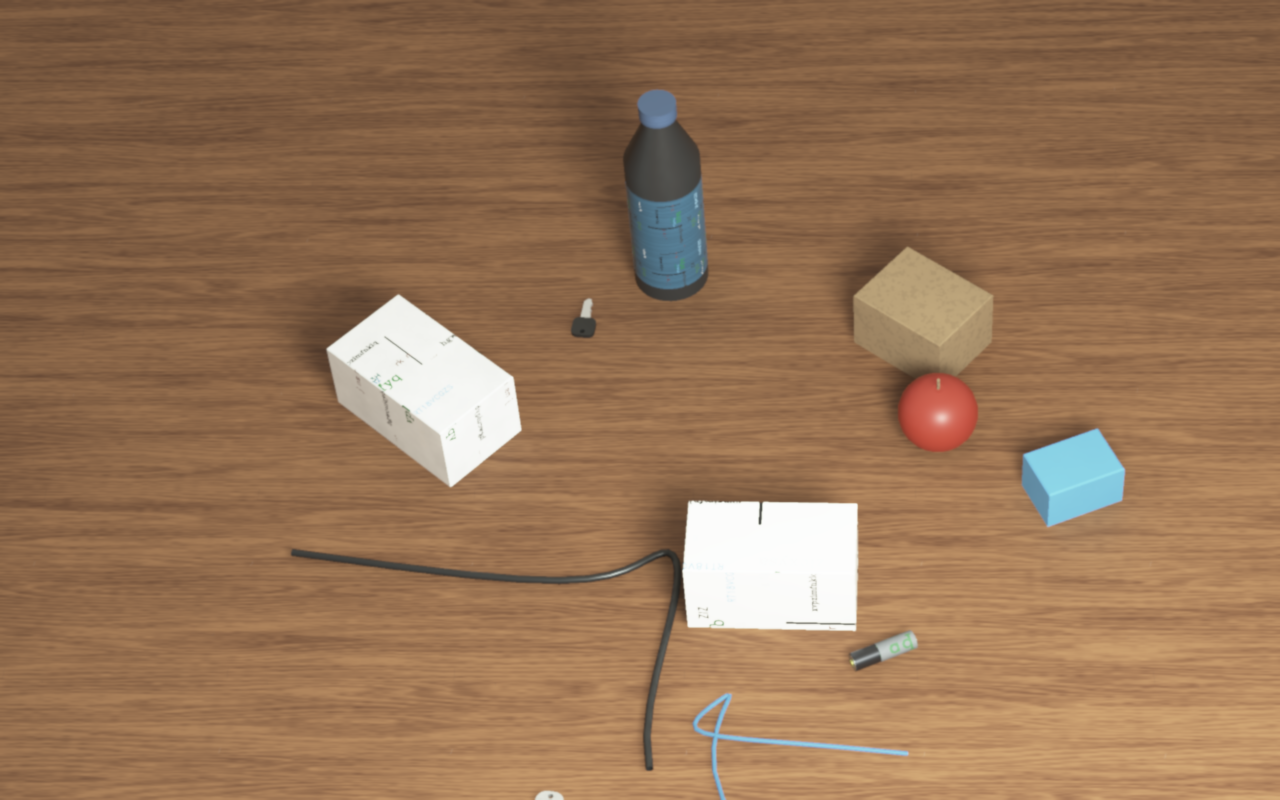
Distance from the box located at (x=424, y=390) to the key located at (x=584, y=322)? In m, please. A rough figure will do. 0.2
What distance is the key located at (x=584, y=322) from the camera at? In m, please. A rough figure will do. 2.4
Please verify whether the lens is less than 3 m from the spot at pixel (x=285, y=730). yes
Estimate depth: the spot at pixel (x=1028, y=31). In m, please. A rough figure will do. 2.6
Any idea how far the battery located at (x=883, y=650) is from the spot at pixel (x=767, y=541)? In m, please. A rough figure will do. 0.1
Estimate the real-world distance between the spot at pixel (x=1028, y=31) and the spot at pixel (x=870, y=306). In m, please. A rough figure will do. 0.4
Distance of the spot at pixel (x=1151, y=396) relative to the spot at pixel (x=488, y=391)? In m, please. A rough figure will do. 0.5
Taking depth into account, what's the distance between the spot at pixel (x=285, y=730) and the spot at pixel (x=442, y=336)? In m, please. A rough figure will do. 0.3
